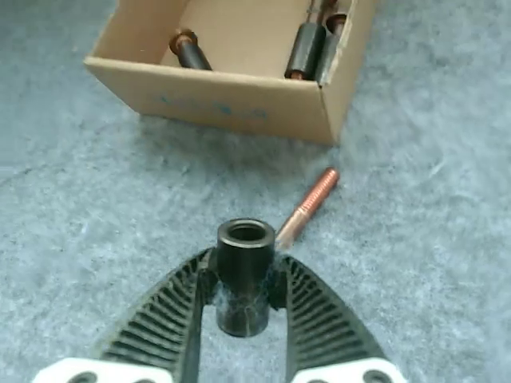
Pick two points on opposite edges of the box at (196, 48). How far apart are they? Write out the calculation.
True span ≈ 16.2 cm
Opposite edges: (101, 34), (356, 73)
Span in the image = √((356 − 101)² + (73 − 34)²) = 258 px
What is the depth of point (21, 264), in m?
0.25
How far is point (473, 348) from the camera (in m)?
0.15
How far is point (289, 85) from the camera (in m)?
0.17
